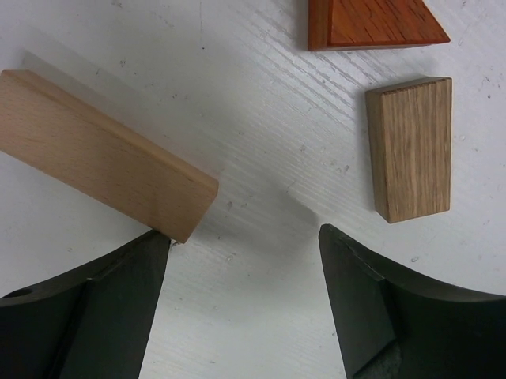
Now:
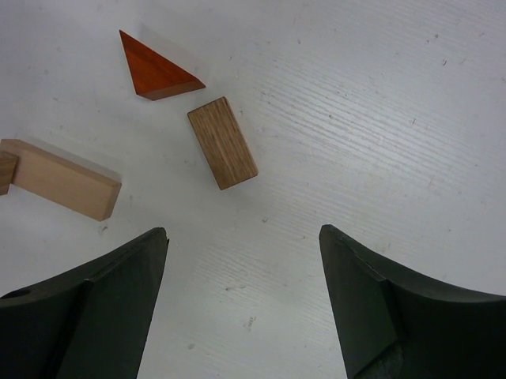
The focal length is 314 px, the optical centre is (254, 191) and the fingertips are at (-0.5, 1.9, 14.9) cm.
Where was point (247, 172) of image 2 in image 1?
[438, 205]
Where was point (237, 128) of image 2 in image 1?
[450, 136]
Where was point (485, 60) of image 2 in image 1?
out of view
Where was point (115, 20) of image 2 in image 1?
out of view
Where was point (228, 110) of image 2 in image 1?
[448, 103]
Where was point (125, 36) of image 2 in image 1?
out of view
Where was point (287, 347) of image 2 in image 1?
out of view
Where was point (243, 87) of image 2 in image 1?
[463, 62]
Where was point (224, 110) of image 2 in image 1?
[442, 103]
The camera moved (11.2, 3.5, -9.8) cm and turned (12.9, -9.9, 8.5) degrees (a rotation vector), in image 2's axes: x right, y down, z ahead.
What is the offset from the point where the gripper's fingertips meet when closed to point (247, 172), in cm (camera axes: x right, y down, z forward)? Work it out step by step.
In image 1: (438, 205)
Lens distortion: small
With the camera's turn undone = (438, 205) rotated by (-12.9, 9.9, -8.5) degrees = (533, 248)
Shift in x = 533 − 247 = 286 px
Pixels from centre = 533 − 254 = 279 px
Depth = (focal length × move right − pixels from centre × move ahead) ÷ shift = (314 × 11.2 − 279 × (-9.8)) ÷ 286 = (3516.8 − (-2734.2)) ÷ 286 = 6251 ÷ 286 = 21.9 cm
Right of the camera = (x − centre x) × depth ÷ focal length = (247 − 254) × 21.9 ÷ 314 = -0.5 cm
Down from the camera = (y − centre y) × depth ÷ focal length = (172 − 191) × 21.9 ÷ 314 = -1.3 cm
Offset = (right, down, depth) − fingertips = (-0.5, -1.3, 21.9) − (-0.5, 1.9, 14.9) = (0.0, -3.2, 7.0) cm
Between the fingers? no
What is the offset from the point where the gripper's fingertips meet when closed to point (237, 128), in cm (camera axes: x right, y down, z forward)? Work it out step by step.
In image 1: (450, 136)
Lens distortion: small
With the camera's turn undone = (450, 136) rotated by (-12.9, 9.9, -8.5) degrees = (522, 169)
Shift in x = 522 − 237 = 285 px
Pixels from centre = 522 − 254 = 268 px
Depth = (focal length × move right − pixels from centre × move ahead) ÷ shift = (314 × 11.2 − 268 × (-9.8)) ÷ 285 = (3516.8 − (-2626.4)) ÷ 285 = 6143.2 ÷ 285 = 21.6 cm
Right of the camera = (x − centre x) × depth ÷ focal length = (237 − 254) × 21.6 ÷ 314 = -1.2 cm
Down from the camera = (y − centre y) × depth ÷ focal length = (128 − 191) × 21.6 ÷ 314 = -4.3 cm
Offset = (right, down, depth) − fingertips = (-1.2, -4.3, 21.6) − (-0.5, 1.9, 14.9) = (-0.7, -6.2, 6.7) cm
Between the fingers? no
